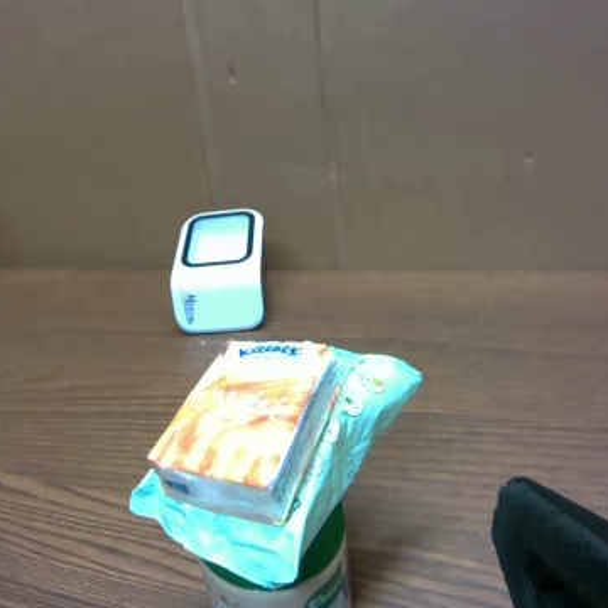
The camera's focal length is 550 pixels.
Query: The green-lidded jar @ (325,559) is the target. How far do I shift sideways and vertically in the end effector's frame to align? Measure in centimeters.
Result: Right: 3.6 cm and down: 11.4 cm.
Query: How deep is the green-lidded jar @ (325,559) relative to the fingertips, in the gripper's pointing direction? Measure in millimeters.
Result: About 85 mm.
